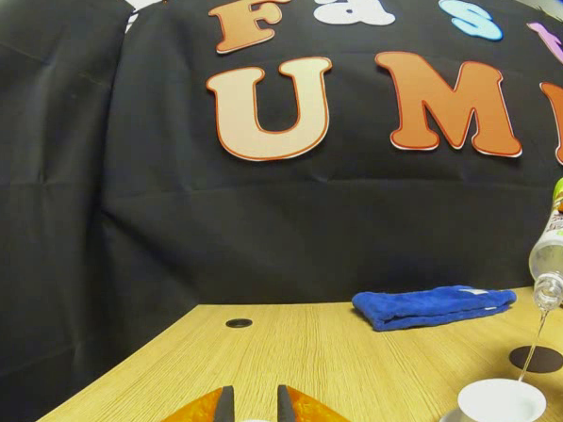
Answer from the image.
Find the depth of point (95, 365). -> 20.6 inches
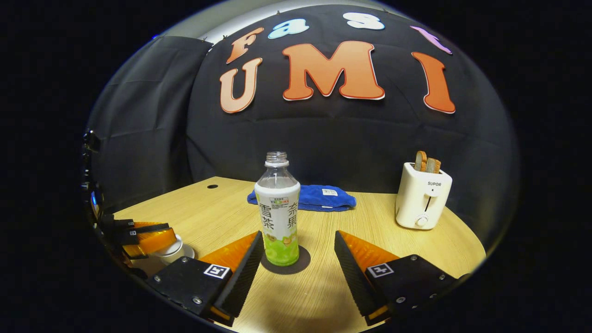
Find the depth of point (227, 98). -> 22.8 inches
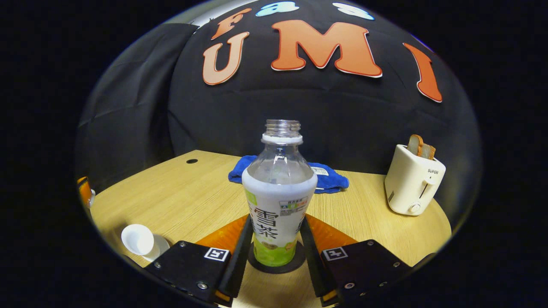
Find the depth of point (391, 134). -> 11.4 inches
